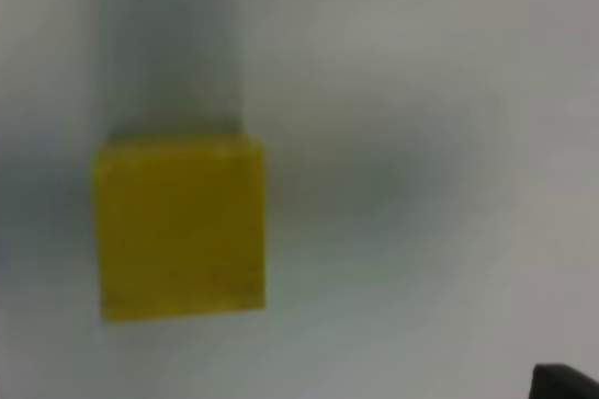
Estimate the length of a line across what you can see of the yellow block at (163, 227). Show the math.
True span ≈ 3.9 cm
Edge pixels: (97, 230), (262, 224)
Span in pixels = √((262 − 97)² + (230 − 224)²) = 165 px
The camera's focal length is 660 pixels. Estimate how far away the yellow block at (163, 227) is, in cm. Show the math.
Distance from the camera = focal length × true span ÷ span in pixels = 660 × 3.9 ÷ 165 = 15.6 cm
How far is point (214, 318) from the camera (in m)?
0.21
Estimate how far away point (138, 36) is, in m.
0.19
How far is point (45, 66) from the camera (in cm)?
18.9
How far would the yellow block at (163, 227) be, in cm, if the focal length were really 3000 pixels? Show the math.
Distance from the camera = focal length × true span ÷ span in pixels = 3000 × 3.9 ÷ 165 = 70.9 cm
